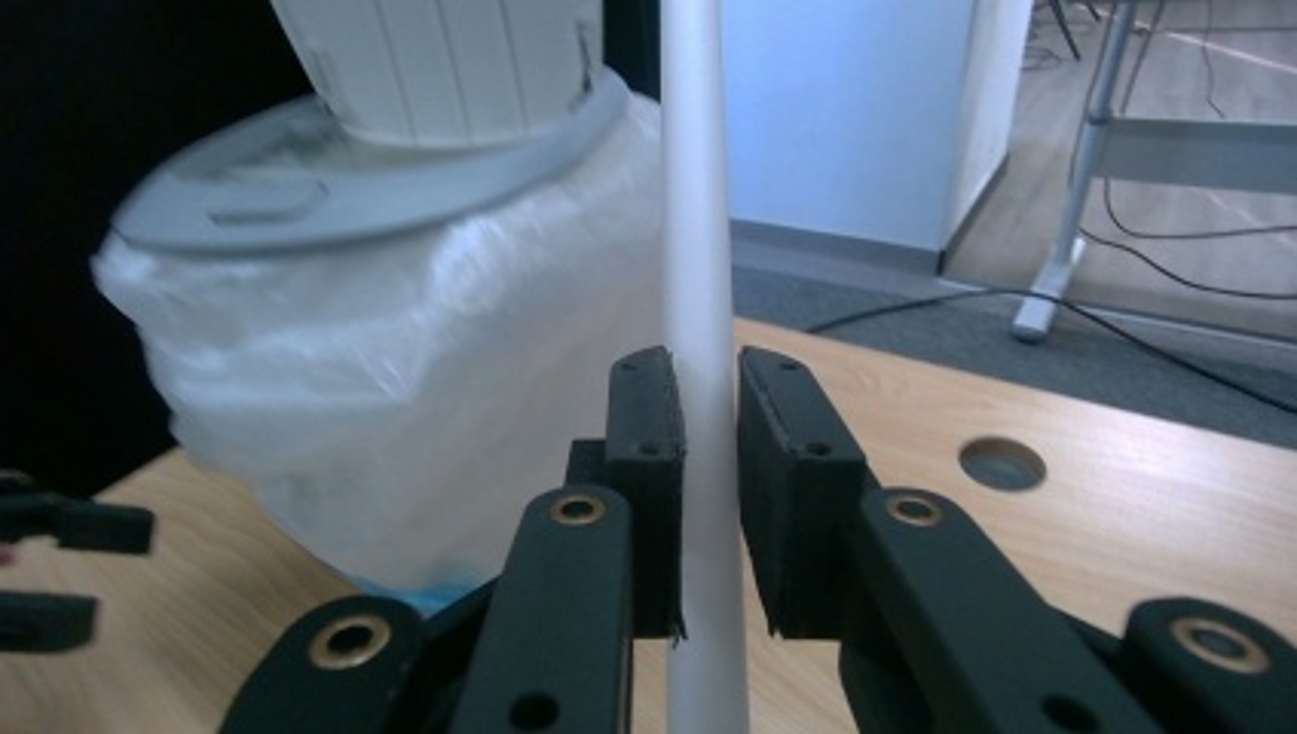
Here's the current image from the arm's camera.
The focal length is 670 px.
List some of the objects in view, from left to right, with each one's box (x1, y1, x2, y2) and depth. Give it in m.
1. gray metal stand: [1013, 0, 1297, 343]; 1.459 m
2. black cable: [1019, 43, 1065, 73]; 3.153 m

